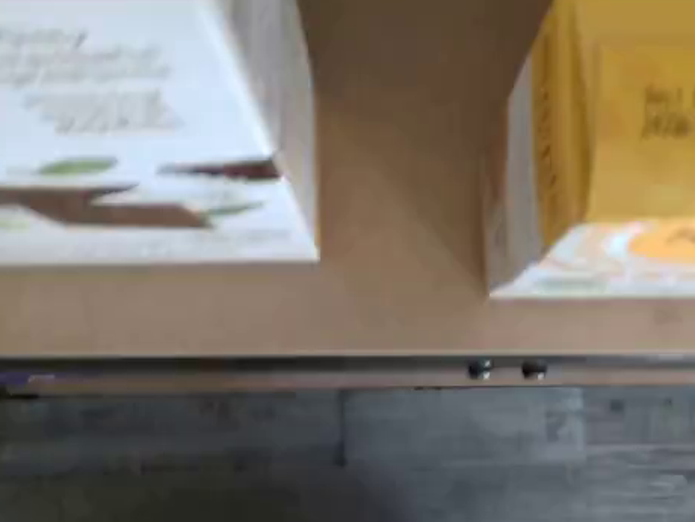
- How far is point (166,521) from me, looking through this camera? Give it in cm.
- 99.5 cm
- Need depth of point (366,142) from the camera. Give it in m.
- 0.298 m
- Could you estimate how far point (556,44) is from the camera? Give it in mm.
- 171 mm
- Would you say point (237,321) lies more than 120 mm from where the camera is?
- Yes
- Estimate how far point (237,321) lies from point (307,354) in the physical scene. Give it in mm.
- 24 mm
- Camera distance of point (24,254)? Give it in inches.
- 10.5 in
